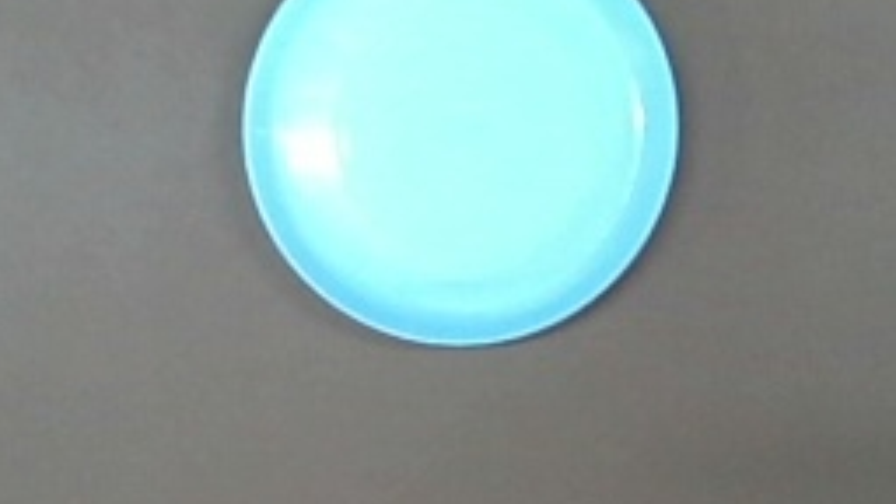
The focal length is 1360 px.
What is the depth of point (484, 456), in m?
0.607
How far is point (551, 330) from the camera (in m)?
0.602
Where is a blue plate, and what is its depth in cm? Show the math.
Position in the image: (463, 89)
Endpoints: (246, 127), (677, 127)
Apparent size = 677 − 246 = 431 px
Real size ≈ 18.5 cm
Distance from the camera = focal length × real size ÷ apparent size = 1360 × 18.5 ÷ 431 = 58.4 cm
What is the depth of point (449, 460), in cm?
60.7
